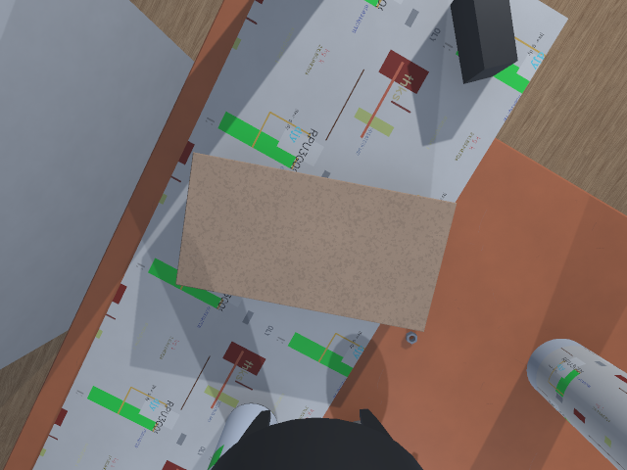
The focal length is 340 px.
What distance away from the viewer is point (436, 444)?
35.1cm

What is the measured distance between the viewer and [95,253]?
1.029m

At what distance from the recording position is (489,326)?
1.083 ft

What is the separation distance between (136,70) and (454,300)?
0.827 metres

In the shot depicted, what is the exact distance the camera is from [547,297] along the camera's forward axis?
0.324 m

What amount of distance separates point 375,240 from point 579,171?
1243mm

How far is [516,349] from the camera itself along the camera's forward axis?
1.092 feet

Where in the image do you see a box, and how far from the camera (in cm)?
(312, 242), 25.6 cm

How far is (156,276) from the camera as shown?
0.329m

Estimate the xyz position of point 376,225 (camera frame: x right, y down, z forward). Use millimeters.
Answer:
(47, -7, 253)

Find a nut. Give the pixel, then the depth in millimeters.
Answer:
(412, 340), 331 millimeters

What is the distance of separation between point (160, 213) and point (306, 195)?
0.155 metres

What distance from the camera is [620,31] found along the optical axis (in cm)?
107.4

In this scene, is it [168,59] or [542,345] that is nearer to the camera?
[542,345]

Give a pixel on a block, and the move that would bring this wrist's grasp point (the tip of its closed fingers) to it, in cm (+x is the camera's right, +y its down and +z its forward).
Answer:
(483, 37), offset (12.6, -23.7, 8.0)

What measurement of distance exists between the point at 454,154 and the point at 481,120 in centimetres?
3.6

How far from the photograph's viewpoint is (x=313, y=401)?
0.345m

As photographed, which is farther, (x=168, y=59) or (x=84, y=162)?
(x=168, y=59)

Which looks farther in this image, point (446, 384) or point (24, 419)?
point (24, 419)

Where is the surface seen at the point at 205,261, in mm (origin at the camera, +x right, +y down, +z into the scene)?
(-83, 21, 261)
